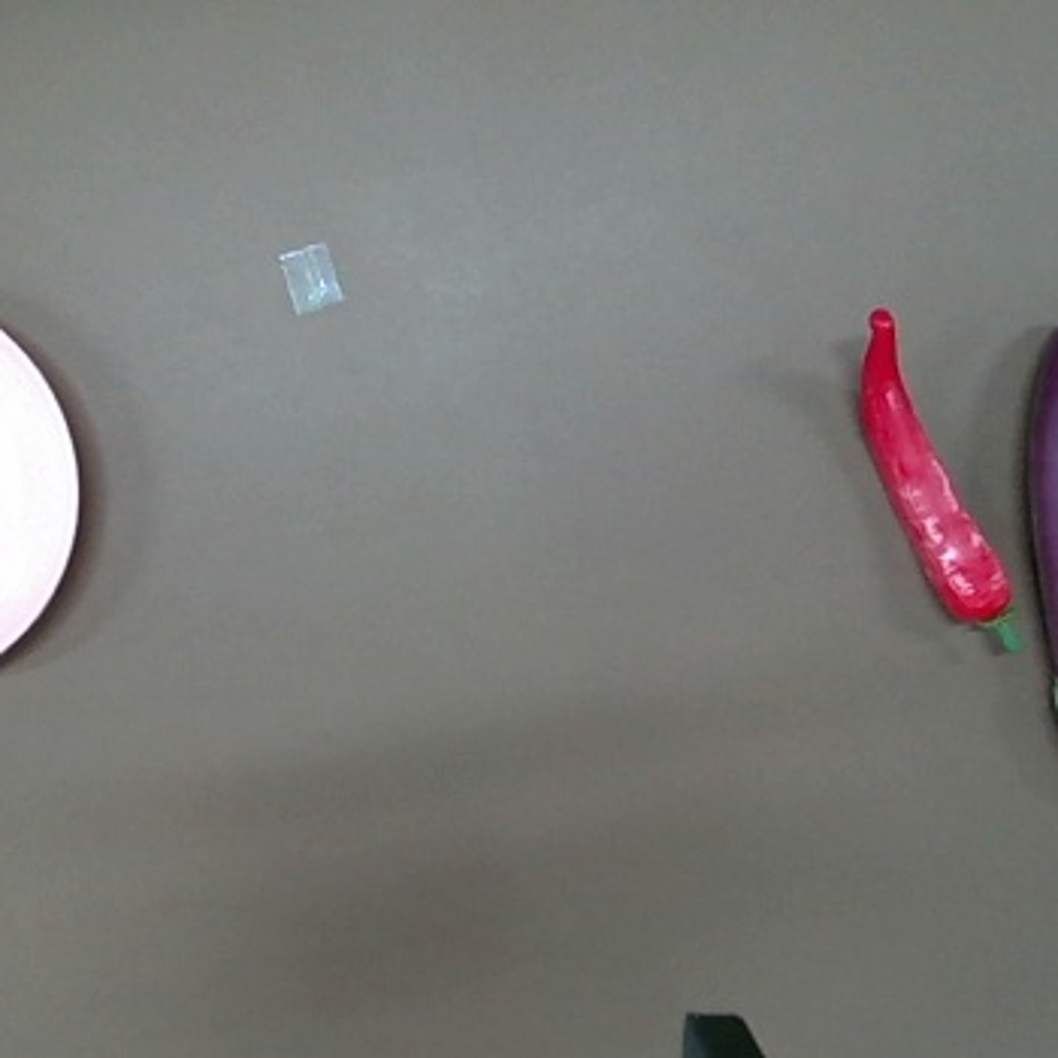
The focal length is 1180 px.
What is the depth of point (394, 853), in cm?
60.2
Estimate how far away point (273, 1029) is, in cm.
61.6
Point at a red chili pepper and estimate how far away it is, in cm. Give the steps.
Position in the image: (959, 560)
Endpoints: (867, 354), (989, 627)
Size in pixels = √((989 − 867)² + (627 − 354)²) = 299 px
Actual size ≈ 14.4 cm
Depth = focal length × actual size ÷ size in pixels = 1180 × 14.4 ÷ 299 = 56.8 cm
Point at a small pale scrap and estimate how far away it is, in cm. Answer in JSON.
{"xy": [306, 267], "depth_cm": 57.0}
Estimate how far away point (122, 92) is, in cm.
56.3
